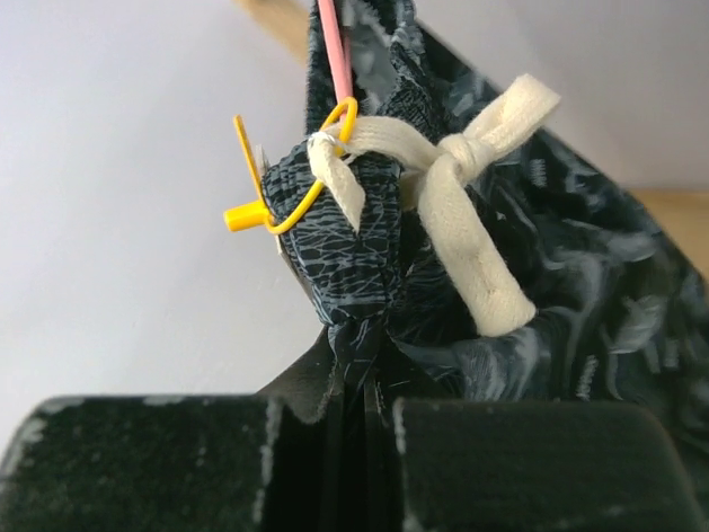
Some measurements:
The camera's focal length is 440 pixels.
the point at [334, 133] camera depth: 4.5 inches
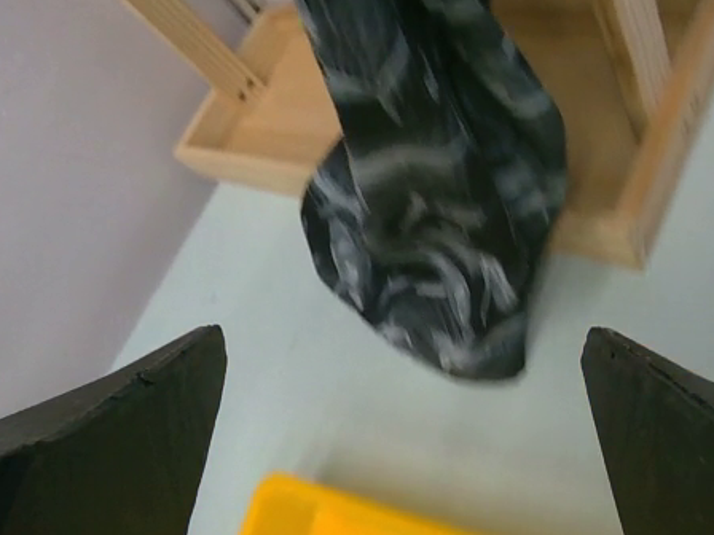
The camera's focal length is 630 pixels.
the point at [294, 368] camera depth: 22.7 inches
